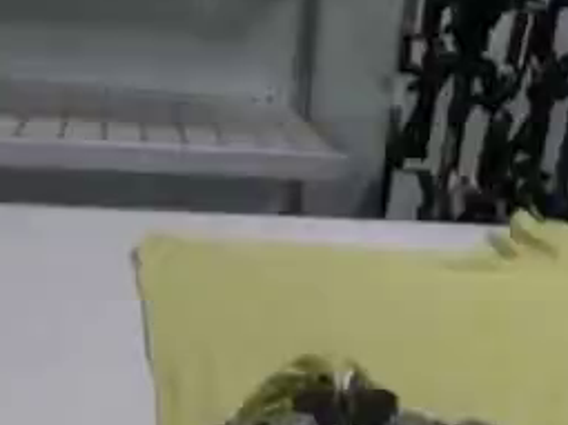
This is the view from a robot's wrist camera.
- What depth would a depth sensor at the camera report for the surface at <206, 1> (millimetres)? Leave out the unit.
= 1353
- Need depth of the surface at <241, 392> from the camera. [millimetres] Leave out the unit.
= 356
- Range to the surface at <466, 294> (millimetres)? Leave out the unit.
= 506
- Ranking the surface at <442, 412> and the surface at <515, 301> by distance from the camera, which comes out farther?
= surface at <515, 301>
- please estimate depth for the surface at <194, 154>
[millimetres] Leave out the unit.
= 1047
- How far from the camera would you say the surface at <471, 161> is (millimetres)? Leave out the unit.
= 1242
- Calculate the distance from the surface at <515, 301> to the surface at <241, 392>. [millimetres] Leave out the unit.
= 233
